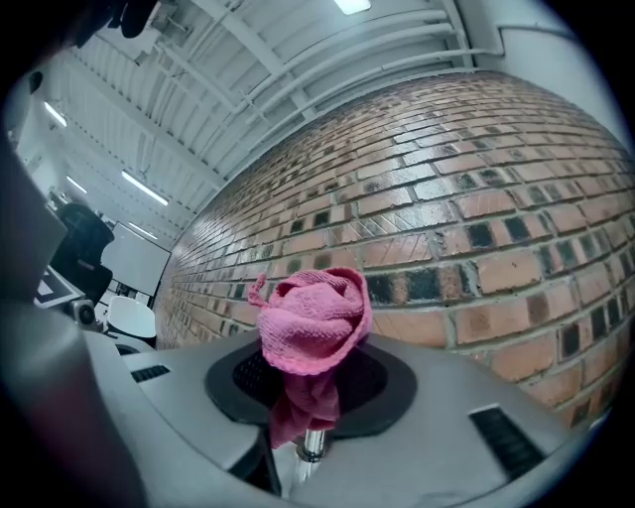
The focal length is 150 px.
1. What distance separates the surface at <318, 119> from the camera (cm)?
~90.0 cm.
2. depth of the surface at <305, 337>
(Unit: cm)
~6.9 cm.
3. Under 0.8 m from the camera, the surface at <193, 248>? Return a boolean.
False
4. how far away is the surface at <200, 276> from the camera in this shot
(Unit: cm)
~69.8 cm.
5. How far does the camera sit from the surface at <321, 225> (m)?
~0.354 m.
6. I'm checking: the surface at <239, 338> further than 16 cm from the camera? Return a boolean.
False
